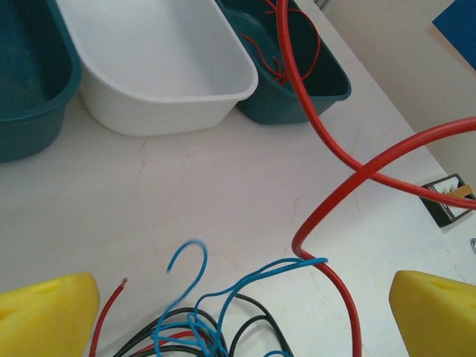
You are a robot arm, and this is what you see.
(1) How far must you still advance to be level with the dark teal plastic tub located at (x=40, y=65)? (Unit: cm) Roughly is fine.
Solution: 19 cm
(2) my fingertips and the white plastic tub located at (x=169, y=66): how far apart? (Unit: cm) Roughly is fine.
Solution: 30 cm
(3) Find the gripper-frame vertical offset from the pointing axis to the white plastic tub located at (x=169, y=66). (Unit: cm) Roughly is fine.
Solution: Up by 4 cm
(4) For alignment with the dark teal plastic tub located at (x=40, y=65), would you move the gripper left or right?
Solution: Left
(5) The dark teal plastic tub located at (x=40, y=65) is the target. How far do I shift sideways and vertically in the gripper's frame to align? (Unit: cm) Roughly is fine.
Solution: Left by 17 cm, then up by 5 cm
